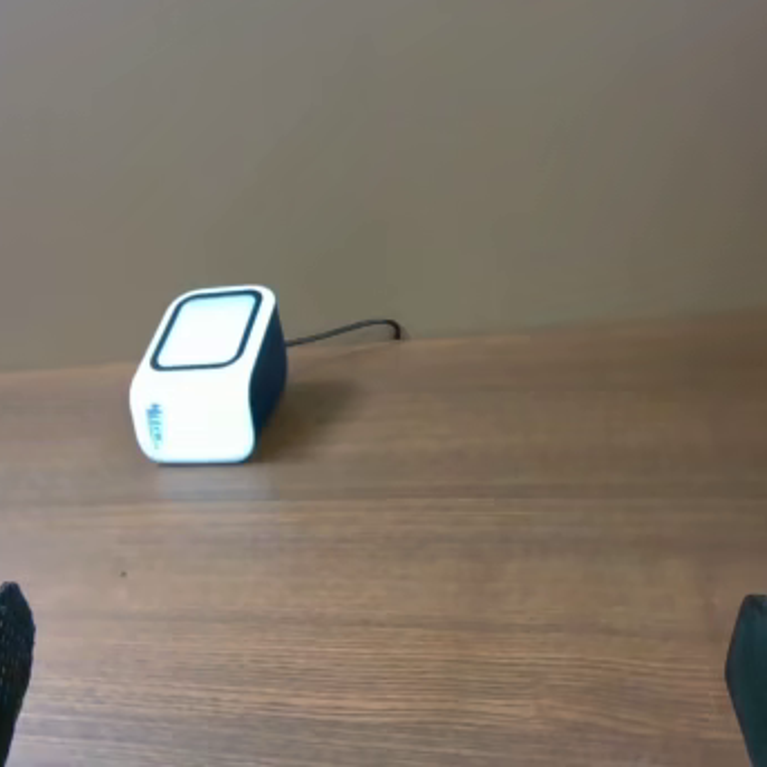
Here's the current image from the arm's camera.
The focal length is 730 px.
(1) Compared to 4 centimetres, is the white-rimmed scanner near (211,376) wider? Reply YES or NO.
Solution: YES.
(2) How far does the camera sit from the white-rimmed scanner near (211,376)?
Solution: 48.4 centimetres.
